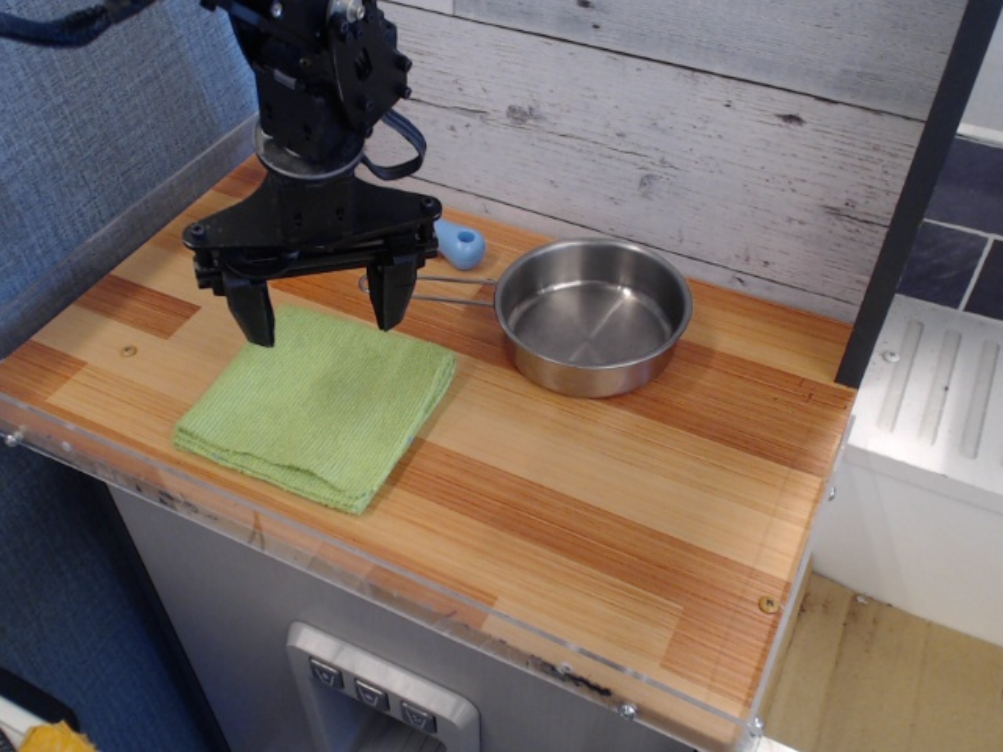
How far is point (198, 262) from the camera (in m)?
0.383
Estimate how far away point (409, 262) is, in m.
0.399
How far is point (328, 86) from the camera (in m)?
0.313
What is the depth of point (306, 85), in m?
0.311
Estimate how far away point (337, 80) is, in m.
0.304
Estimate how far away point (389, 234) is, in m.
0.398
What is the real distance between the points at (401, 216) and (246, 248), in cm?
6.3
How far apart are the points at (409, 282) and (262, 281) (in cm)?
6.2
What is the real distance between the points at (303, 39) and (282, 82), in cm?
3.8
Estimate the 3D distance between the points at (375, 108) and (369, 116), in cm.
0.4
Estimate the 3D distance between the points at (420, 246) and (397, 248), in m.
0.013
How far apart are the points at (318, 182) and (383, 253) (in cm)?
6.5
